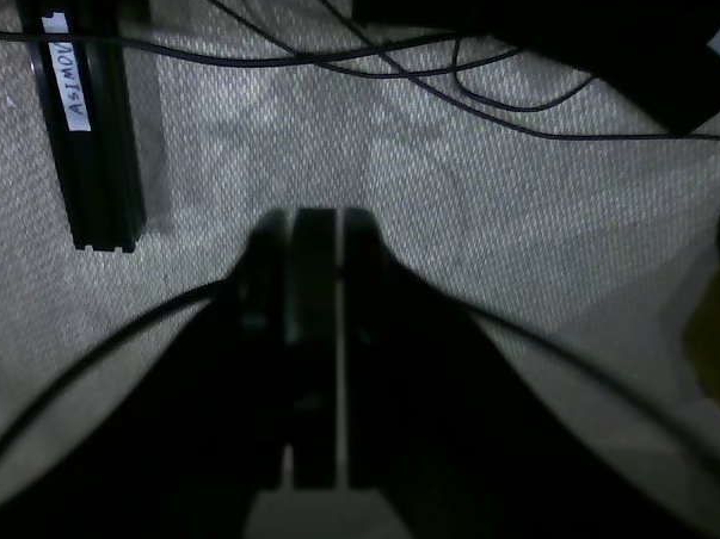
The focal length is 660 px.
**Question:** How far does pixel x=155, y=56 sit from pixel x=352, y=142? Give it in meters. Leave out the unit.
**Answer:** 0.201

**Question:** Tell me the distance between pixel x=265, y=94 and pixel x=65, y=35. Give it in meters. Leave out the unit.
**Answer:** 0.177

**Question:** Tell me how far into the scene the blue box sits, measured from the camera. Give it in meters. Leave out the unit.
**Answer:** No blue box visible

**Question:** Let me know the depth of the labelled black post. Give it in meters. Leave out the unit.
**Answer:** 0.590

